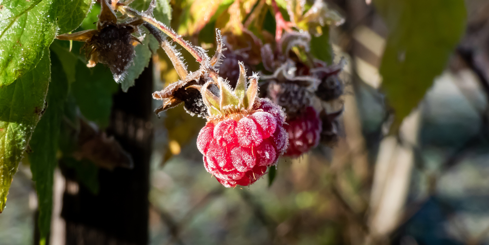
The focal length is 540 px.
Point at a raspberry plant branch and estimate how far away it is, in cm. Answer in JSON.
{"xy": [166, 30], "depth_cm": 10.6}
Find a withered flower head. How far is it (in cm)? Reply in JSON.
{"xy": [188, 78], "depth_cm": 10.8}
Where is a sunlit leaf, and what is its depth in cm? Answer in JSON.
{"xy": [48, 144], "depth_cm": 12.6}
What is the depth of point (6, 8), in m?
0.097
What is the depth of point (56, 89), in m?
0.132
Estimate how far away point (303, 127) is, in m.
0.141
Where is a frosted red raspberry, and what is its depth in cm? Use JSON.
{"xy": [244, 144], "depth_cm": 10.9}
